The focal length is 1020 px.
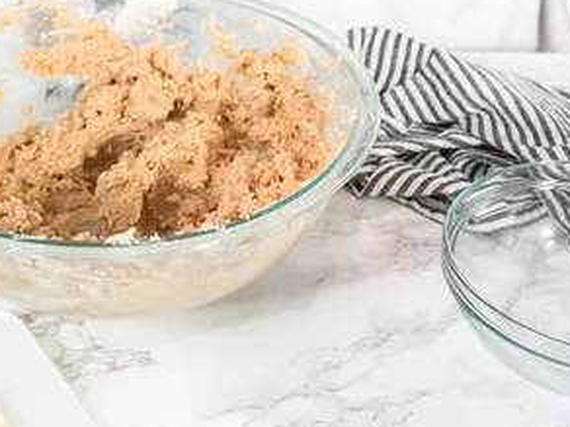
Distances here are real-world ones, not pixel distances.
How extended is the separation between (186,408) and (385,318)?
0.14 m

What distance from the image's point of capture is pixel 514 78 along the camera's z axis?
817mm

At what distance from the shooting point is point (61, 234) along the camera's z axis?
2.17 ft

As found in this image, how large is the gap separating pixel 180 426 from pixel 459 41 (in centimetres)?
64

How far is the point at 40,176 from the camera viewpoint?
698 millimetres

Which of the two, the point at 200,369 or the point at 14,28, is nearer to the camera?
the point at 200,369

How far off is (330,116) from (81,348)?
0.22 metres

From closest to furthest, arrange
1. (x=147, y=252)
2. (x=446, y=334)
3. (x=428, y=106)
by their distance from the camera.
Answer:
(x=147, y=252), (x=446, y=334), (x=428, y=106)

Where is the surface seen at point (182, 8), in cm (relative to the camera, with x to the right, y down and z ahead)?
(-7, -15, 74)

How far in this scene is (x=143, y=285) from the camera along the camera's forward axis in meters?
0.56

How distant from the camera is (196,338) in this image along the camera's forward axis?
0.62 metres

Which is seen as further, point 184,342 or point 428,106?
point 428,106

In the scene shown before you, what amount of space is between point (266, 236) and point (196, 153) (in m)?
0.13

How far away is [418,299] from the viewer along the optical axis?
66 centimetres

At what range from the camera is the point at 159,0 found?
74cm

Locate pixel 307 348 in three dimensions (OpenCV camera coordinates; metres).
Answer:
(0.01, 0.08, 0.62)

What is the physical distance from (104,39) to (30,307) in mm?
224

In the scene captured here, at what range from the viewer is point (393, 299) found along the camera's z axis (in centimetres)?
66

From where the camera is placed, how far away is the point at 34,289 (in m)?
0.57

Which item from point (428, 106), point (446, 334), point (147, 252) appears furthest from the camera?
point (428, 106)

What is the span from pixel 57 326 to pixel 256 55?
0.24 m

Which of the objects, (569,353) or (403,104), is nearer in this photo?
(569,353)

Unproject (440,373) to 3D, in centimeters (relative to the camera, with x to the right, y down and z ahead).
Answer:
(9, 9, 60)
